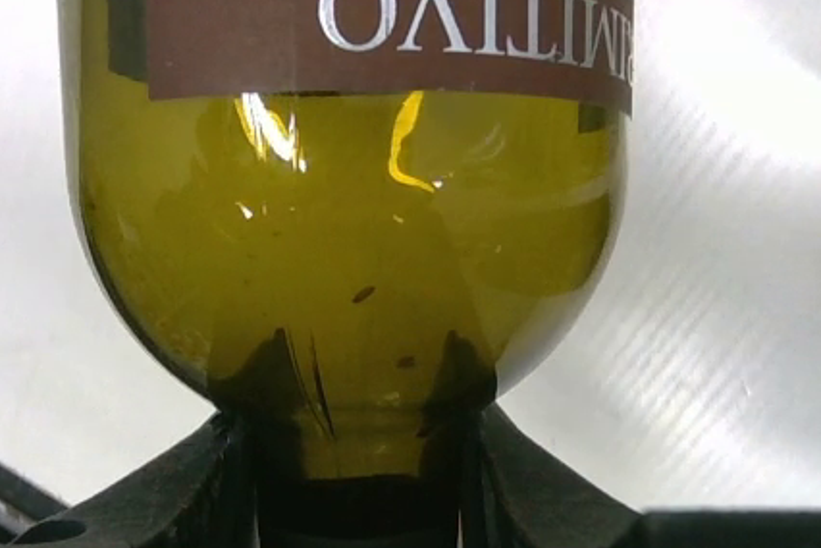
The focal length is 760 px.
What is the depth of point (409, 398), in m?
0.098
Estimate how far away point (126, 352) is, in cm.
24.1
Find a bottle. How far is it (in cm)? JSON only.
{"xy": [347, 33], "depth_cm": 8.1}
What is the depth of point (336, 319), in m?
0.090
